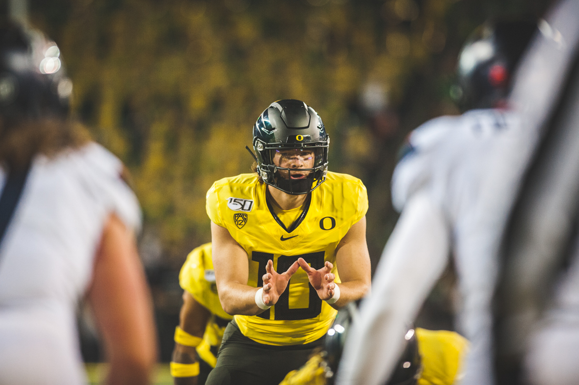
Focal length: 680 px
the yellow jersey located at 286,248 broader than 20 centimeters
(Y/N) Answer: Y
